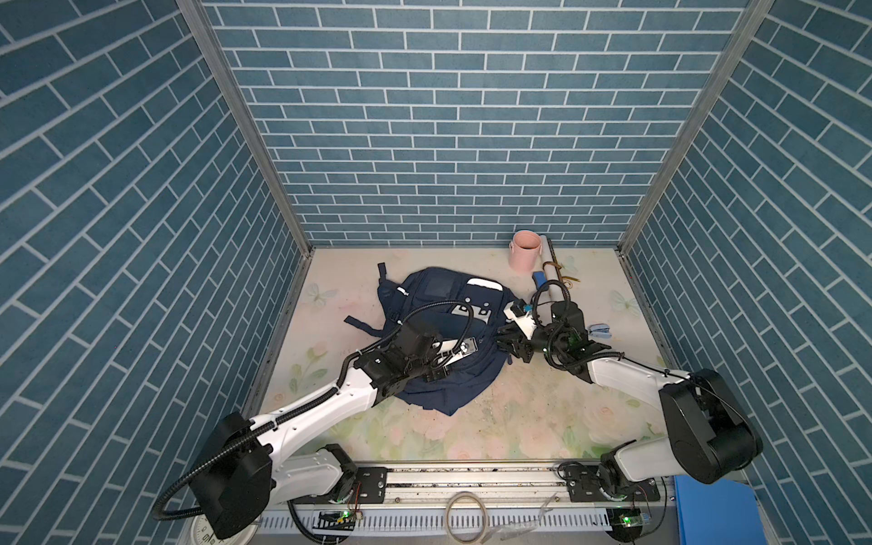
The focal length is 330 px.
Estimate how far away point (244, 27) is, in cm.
75.0
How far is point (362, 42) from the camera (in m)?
0.768
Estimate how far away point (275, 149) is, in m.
0.973
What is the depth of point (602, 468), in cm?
68.0
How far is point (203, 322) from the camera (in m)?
0.755
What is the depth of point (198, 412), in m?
0.740
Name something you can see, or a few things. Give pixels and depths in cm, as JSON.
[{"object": "coiled beige cable ring", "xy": [484, 534], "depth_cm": 68.0}, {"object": "aluminium base rail", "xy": [459, 501], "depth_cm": 73.4}, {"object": "pink metal bucket cup", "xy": [525, 248], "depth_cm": 109.6}]
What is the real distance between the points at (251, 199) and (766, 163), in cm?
126.0
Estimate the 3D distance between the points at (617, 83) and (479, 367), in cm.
79.6
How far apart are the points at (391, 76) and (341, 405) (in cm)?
75.5
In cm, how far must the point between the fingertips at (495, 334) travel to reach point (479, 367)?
9.3
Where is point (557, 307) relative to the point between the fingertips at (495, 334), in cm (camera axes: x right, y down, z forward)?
12.0, -8.3, -12.9
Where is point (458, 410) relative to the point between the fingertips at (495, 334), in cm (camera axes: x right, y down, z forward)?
-9.6, 19.2, -0.6
